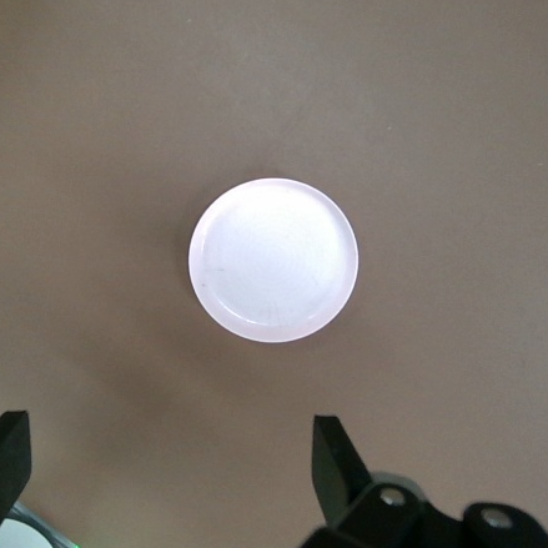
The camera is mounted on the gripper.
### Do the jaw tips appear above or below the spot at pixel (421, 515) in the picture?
The jaw tips appear above the spot at pixel (421, 515) in the picture.

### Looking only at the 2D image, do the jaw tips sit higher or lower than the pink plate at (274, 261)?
The jaw tips are lower in the 2D image.

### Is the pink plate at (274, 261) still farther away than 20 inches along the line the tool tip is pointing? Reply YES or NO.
NO

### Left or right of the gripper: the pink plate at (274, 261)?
Looks like right.

